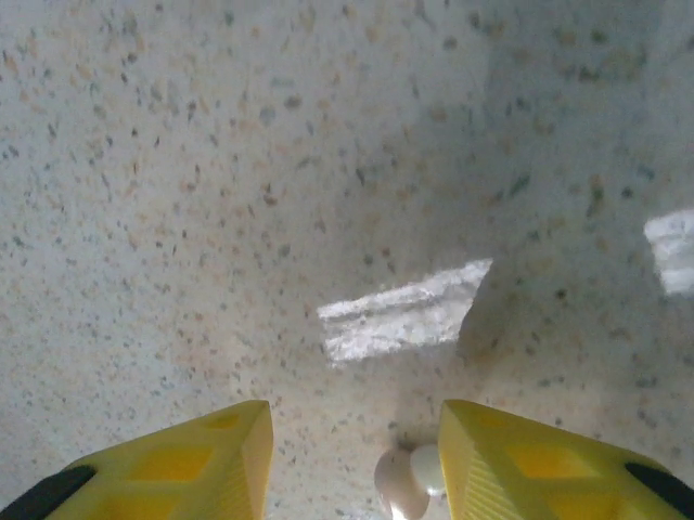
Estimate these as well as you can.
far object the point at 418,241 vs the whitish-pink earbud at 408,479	whitish-pink earbud at 408,479
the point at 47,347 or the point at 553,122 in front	point at 553,122
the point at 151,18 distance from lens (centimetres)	8
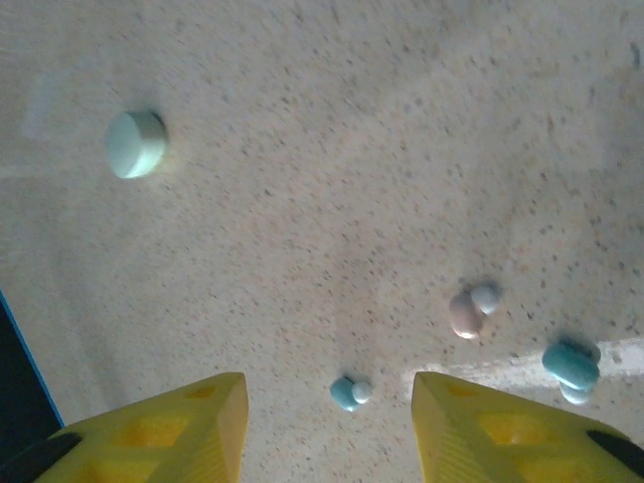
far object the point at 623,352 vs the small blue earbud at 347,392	small blue earbud at 347,392
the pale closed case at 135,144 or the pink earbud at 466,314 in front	pink earbud
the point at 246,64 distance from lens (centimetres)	24
